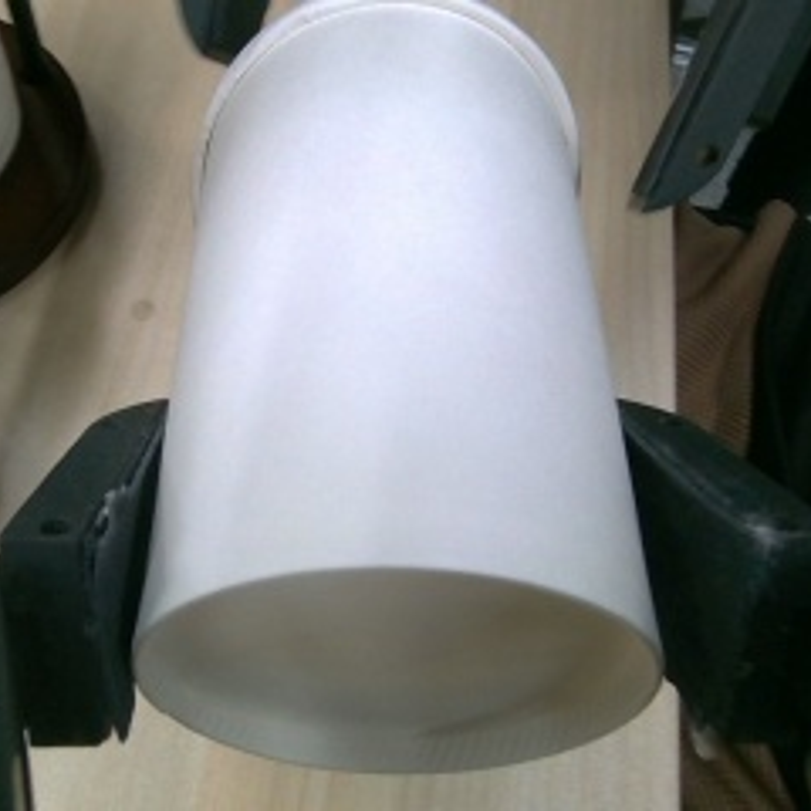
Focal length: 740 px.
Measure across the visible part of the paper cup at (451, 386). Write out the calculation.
Physical size ≈ 4.7 cm
Edge pixels: (174, 386), (609, 386)
Size in the image = 609 - 174 = 435 px
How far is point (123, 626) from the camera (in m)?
0.074
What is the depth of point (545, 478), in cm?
6.5
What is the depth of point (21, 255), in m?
0.191
